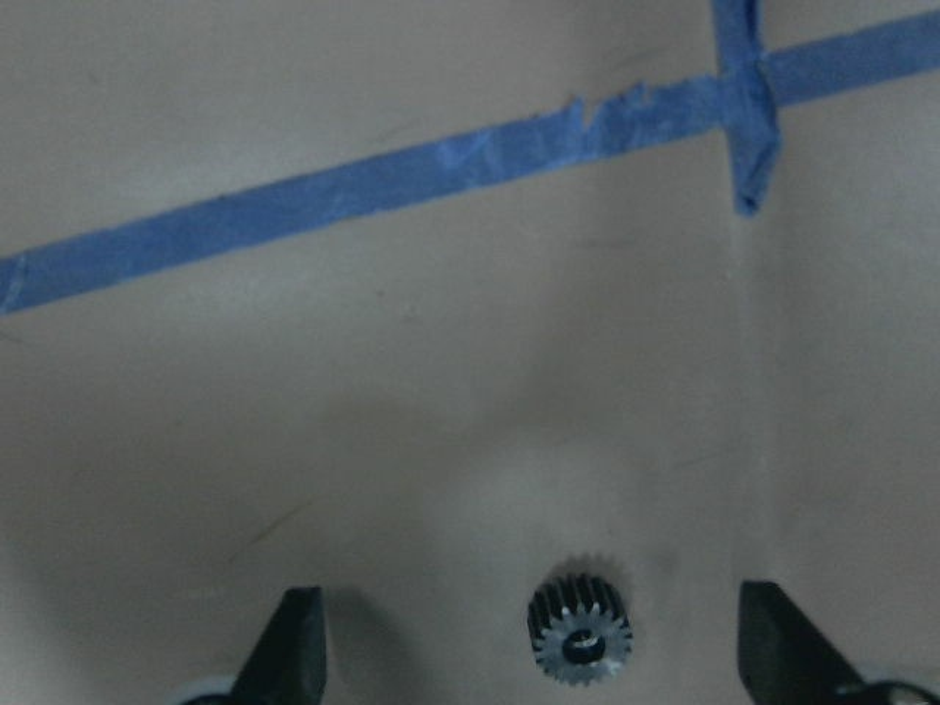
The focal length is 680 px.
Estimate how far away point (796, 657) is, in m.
0.118
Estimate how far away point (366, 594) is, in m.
0.151
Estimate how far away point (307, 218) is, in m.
0.126
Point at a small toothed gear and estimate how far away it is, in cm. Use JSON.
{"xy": [579, 627], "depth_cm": 14.7}
